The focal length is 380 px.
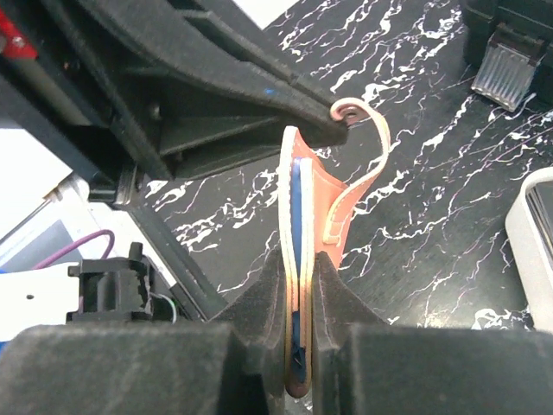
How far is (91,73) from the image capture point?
103mm

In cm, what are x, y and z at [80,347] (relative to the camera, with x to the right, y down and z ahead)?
(-1.7, 1.2, 3.4)

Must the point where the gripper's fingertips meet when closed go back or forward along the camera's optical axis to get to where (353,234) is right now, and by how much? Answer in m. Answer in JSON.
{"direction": "forward", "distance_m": 0.316}

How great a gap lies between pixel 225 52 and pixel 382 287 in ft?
1.200

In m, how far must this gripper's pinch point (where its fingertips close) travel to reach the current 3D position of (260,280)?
0.041

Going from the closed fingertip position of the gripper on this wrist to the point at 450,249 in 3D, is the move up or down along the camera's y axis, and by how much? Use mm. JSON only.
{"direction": "down", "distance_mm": 28}

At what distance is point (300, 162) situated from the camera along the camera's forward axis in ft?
0.387

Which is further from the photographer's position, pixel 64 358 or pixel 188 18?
pixel 188 18

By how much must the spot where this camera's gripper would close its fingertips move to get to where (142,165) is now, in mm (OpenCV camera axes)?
(-62, -37, 0)

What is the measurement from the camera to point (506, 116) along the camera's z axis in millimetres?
471

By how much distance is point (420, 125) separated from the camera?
50.3 cm

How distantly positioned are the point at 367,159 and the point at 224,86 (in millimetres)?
413

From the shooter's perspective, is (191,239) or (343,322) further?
(191,239)

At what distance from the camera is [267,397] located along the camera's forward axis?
56mm

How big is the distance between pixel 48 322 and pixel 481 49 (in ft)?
1.878

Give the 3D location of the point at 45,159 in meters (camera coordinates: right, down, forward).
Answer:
(-0.357, -0.074, 0.606)

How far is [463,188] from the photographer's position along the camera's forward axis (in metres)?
0.447

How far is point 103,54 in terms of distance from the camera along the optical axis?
3.99 inches

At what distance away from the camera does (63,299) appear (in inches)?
13.85

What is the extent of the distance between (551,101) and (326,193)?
48.2cm

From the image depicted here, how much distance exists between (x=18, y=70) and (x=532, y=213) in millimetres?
415

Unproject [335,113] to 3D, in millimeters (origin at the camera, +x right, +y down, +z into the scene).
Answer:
(24, -38, 152)

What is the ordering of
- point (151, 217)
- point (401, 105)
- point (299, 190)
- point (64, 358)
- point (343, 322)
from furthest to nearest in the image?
point (151, 217) → point (401, 105) → point (299, 190) → point (343, 322) → point (64, 358)

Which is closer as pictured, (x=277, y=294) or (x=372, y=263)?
(x=277, y=294)

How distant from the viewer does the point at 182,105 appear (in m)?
0.140

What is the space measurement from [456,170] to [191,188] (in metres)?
0.373

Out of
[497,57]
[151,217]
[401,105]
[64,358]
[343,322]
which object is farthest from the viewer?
[151,217]
